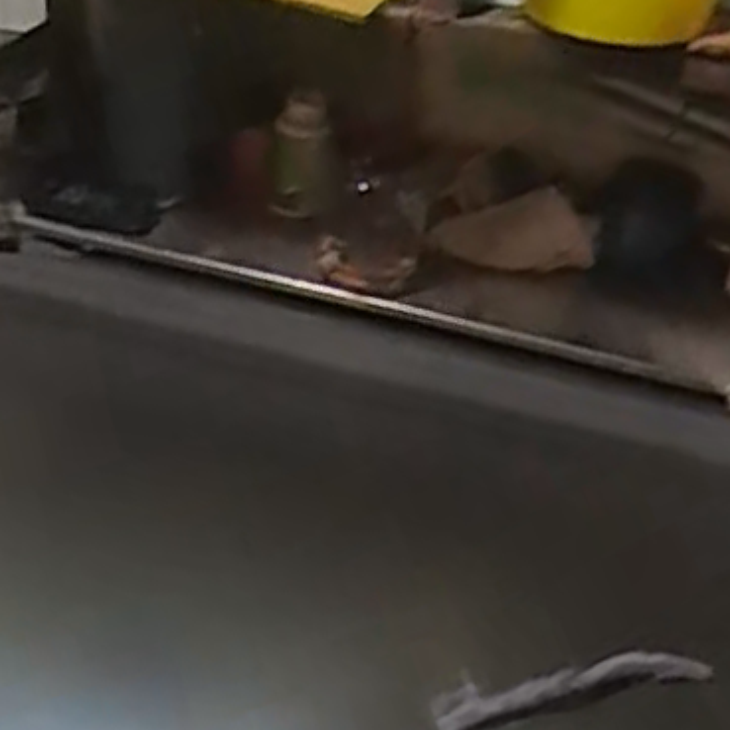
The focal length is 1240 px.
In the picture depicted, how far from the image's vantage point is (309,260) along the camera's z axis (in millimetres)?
991

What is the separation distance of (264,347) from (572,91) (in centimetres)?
33.3

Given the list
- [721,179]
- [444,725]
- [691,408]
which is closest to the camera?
[444,725]

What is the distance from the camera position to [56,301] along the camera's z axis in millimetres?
967

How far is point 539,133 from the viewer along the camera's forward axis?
3.469 feet

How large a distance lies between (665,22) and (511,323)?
0.289 m

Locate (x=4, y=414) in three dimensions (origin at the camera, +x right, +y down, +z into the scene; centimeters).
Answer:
(-29.2, 4.1, 99.2)

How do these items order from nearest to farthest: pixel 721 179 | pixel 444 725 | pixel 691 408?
pixel 444 725
pixel 691 408
pixel 721 179

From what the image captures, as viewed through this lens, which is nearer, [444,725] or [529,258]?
[444,725]

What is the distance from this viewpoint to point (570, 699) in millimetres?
699

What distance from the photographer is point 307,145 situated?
3.421ft

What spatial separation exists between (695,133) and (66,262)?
20.86 inches

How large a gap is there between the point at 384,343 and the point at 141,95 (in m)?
0.302

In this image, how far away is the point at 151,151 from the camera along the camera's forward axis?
105.3 cm

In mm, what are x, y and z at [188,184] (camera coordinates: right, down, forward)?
(-155, -158, 1073)

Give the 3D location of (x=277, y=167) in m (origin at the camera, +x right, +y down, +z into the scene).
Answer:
(-0.075, -0.170, 1.053)

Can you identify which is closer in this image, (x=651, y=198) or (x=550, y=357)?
(x=550, y=357)

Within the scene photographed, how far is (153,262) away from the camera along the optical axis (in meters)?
1.001

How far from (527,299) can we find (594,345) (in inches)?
2.87

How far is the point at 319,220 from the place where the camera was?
1.075m

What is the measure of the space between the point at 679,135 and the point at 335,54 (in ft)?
0.965

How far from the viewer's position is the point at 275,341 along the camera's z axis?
37.32 inches
